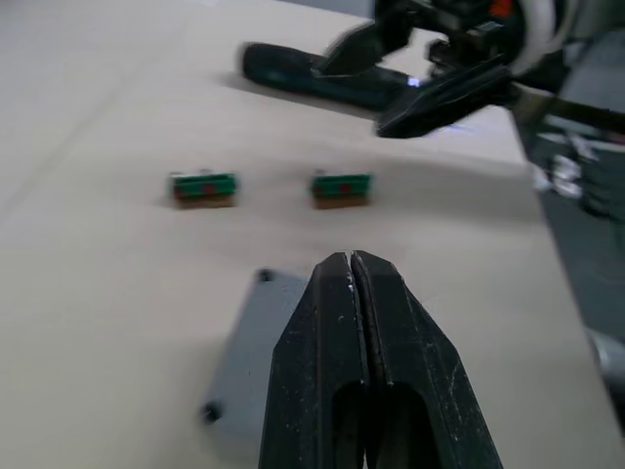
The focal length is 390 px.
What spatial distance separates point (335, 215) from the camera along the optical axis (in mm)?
284

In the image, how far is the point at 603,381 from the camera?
8.75 inches

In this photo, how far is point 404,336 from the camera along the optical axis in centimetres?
6.4

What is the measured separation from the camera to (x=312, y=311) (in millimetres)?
71

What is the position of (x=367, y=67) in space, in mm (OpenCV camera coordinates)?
(40, -119, 277)

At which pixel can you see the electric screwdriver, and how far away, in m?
(294, 69), 0.374 m

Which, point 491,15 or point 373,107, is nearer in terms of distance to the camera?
point 491,15

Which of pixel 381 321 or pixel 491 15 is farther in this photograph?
pixel 491 15

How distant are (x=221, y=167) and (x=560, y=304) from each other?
0.862ft

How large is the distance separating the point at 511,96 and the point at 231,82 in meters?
0.28

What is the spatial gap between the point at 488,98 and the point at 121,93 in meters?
0.32

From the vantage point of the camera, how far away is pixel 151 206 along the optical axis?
0.27 metres

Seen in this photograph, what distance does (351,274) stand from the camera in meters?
0.08

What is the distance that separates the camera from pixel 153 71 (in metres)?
0.40

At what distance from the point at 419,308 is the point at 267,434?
3.4 centimetres

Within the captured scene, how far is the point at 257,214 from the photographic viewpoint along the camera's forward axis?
0.28 meters

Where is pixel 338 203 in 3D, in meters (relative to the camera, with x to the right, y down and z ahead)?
(0.019, -0.022, 0.293)

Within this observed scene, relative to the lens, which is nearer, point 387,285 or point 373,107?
point 387,285
